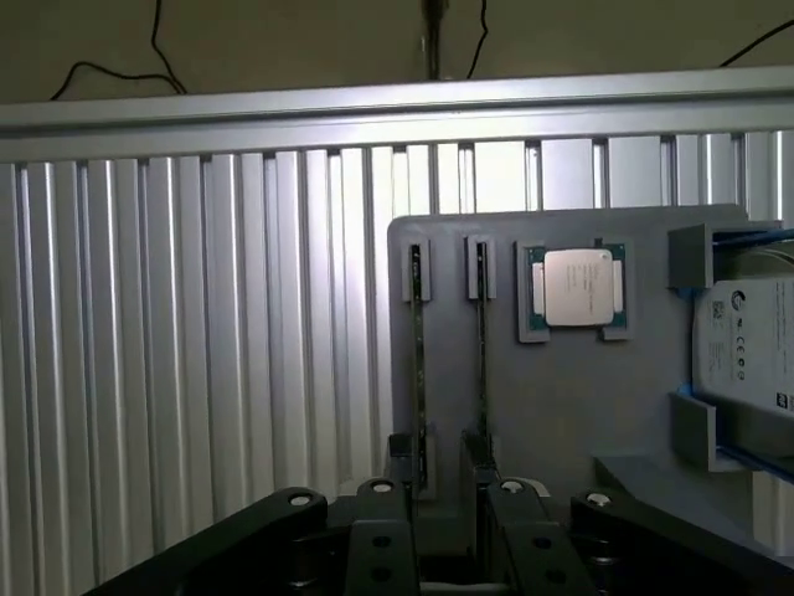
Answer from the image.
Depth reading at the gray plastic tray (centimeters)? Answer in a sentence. The gray plastic tray sits about 28.3 cm away.
